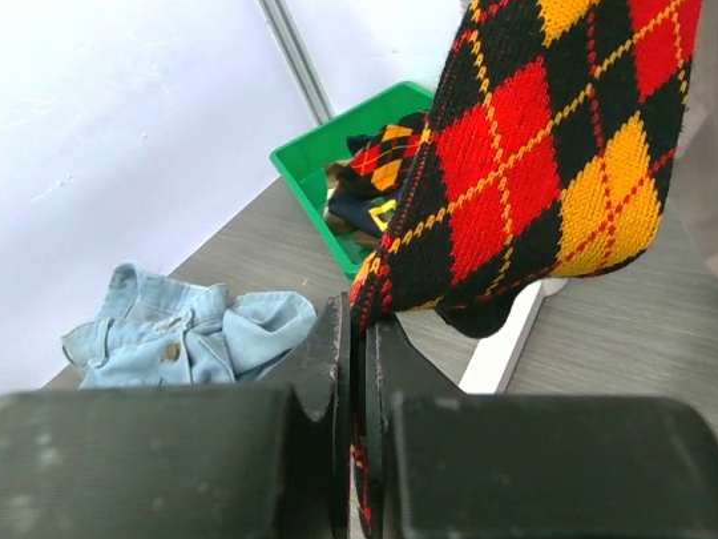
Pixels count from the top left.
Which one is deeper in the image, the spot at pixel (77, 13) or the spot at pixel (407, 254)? The spot at pixel (77, 13).
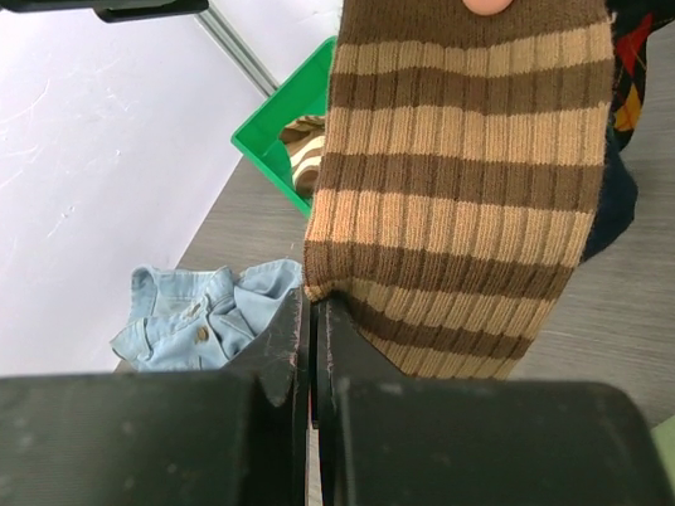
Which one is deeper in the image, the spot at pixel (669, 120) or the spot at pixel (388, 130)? The spot at pixel (669, 120).
